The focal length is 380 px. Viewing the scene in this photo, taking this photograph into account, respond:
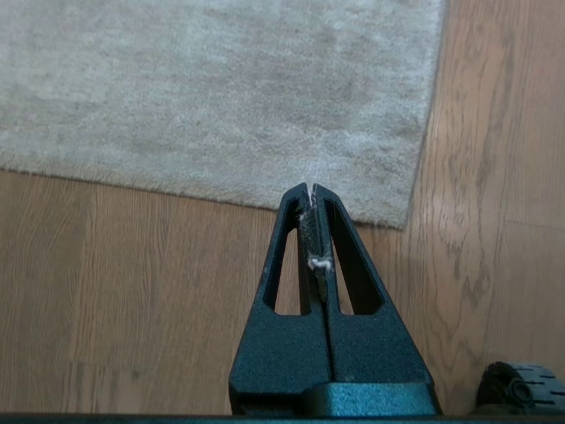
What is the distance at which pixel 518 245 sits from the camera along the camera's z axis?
1.935ft

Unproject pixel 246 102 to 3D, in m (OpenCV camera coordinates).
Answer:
(-0.055, -0.168, 0.587)

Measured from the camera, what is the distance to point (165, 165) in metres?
0.586

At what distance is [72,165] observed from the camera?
59.2 centimetres

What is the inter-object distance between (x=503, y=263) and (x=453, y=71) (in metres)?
0.307

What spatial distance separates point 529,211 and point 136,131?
0.620 meters

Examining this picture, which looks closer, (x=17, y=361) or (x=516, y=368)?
(x=516, y=368)

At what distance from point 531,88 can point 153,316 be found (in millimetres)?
686

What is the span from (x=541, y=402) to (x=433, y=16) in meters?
0.555

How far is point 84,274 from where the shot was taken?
1.960 feet

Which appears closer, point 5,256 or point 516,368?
point 516,368

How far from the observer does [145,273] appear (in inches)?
23.34

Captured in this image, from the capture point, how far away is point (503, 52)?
0.593 m

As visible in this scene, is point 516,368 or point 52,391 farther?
point 52,391

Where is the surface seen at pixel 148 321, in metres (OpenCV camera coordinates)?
(-0.210, 0.171, 0.592)

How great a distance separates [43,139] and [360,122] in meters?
0.491

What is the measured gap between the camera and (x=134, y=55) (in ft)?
1.934

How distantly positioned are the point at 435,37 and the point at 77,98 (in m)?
0.559

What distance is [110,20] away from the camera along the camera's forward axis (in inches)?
23.15

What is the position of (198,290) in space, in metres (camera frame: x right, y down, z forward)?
(-0.131, 0.121, 0.591)

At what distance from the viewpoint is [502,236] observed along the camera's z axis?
590 mm
